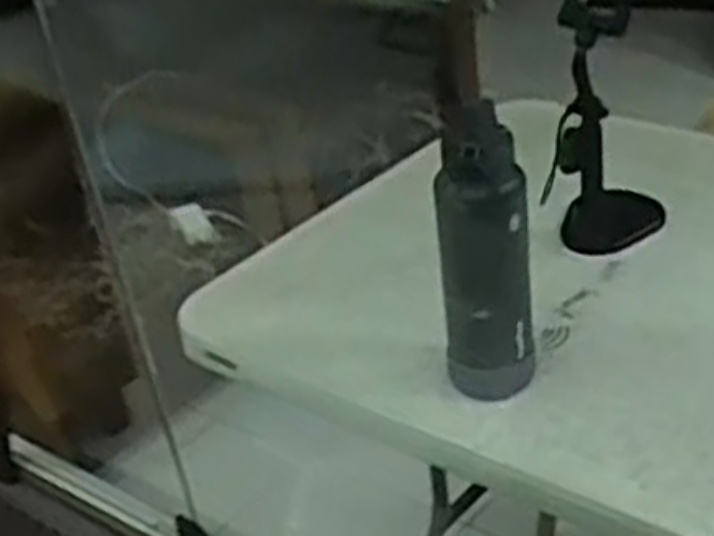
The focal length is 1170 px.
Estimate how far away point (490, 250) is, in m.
1.145
